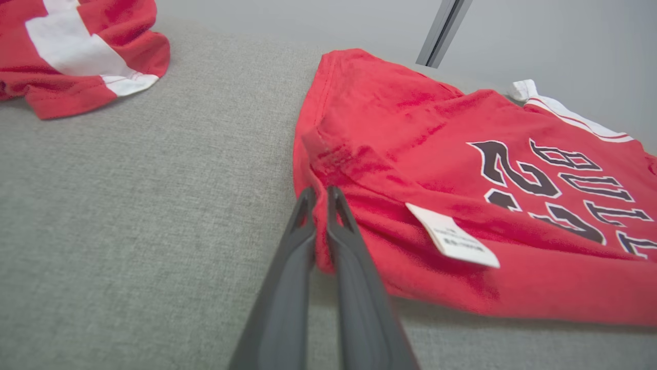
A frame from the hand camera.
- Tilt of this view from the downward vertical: 38 degrees
